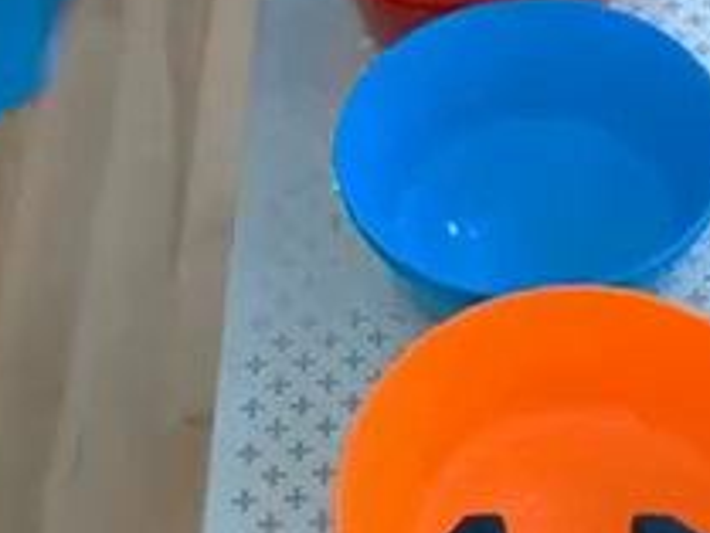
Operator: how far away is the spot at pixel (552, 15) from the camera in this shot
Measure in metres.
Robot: 0.369 metres
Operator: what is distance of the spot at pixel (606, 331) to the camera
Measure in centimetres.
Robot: 29.1 centimetres
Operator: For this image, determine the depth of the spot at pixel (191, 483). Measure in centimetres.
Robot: 49.5 centimetres
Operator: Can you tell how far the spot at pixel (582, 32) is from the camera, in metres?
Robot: 0.368 metres
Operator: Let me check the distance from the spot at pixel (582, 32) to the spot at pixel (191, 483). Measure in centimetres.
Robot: 26.0 centimetres
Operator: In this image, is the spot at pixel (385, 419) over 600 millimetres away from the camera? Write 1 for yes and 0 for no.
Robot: 0
